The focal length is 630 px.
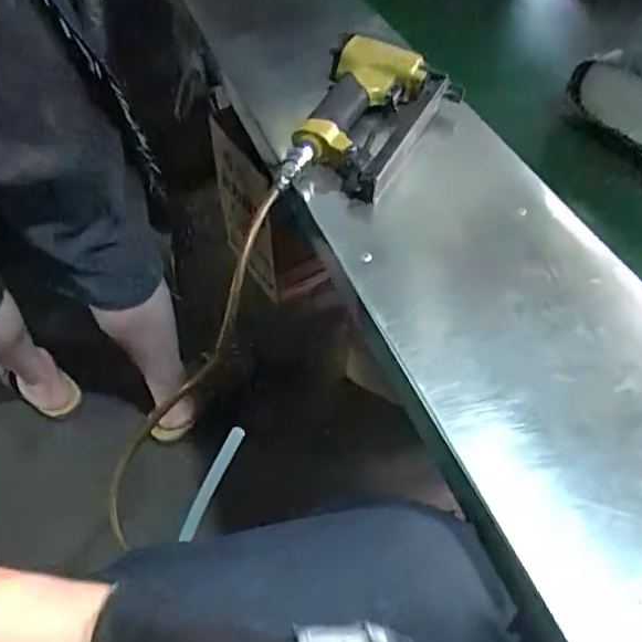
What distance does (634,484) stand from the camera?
1.351 ft

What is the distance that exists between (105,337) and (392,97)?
2.228 feet

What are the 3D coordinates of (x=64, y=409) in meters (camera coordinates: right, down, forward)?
(-0.492, 0.169, 1.198)

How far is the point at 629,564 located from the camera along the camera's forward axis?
38.5 cm

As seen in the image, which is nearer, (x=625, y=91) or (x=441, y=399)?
(x=441, y=399)

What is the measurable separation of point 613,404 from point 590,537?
98mm

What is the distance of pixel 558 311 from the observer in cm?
51.1

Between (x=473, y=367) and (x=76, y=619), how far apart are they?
0.998 ft

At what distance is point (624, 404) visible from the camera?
446mm

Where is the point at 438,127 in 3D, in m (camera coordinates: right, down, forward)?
(0.124, -0.205, 0.668)

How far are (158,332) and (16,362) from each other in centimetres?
25.6

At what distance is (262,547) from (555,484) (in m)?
0.20

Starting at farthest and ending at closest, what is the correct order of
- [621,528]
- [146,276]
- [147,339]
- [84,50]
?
[147,339] > [146,276] > [84,50] > [621,528]

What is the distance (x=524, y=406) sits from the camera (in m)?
0.45

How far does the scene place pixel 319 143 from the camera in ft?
2.01

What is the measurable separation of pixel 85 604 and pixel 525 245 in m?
0.44

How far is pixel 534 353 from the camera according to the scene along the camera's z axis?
1.556 feet

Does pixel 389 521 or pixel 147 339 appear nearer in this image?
pixel 389 521

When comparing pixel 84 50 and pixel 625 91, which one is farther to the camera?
pixel 84 50

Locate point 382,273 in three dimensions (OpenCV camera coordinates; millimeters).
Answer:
(53, -41, 541)

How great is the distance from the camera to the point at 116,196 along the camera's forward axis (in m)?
0.83

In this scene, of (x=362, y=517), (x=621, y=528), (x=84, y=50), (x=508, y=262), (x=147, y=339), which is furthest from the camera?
(x=147, y=339)

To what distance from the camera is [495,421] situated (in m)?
0.44
